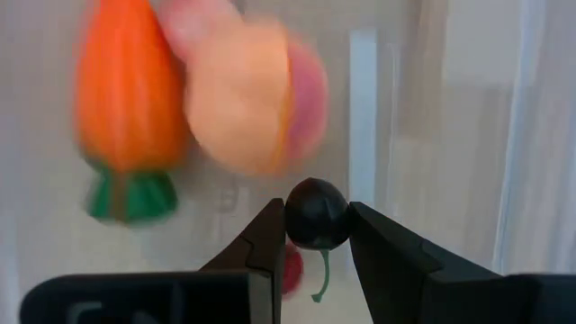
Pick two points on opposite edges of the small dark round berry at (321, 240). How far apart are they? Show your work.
Actual span ≈ 1.8 cm
Edges: (291, 240), (346, 240)
Span in pixels = 346 - 291 = 55 px
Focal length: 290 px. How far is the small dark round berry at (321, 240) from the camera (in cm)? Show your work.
Distance = focal length · actual span / span in pixels = 290 · 1.8 / 55 = 9.5 cm
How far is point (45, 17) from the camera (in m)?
0.130
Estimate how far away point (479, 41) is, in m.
0.129
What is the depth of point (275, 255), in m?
0.066
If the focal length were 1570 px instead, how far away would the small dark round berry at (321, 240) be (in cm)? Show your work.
Distance = focal length · actual span / span in pixels = 1570 · 1.8 / 55 = 51.4 cm
